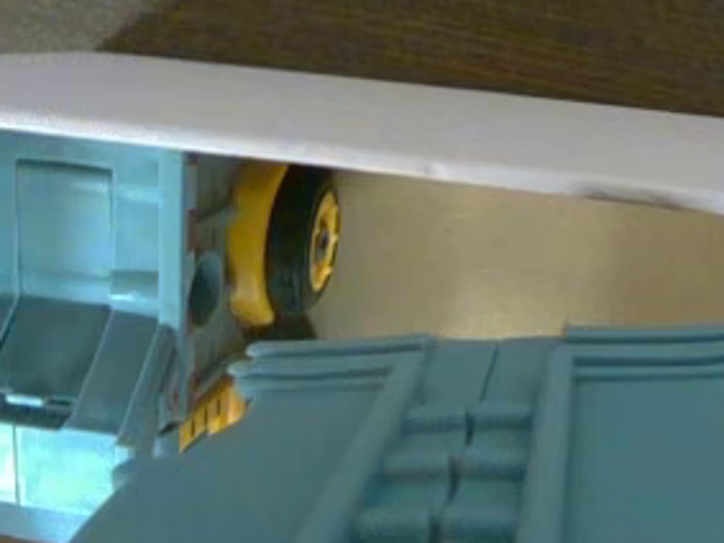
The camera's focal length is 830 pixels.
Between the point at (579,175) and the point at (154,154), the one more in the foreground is the point at (579,175).
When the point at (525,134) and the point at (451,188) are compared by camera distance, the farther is the point at (451,188).
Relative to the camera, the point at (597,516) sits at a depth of 6.4 cm.
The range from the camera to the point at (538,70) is 18.6 cm.
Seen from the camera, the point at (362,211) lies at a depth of 20.4 cm.
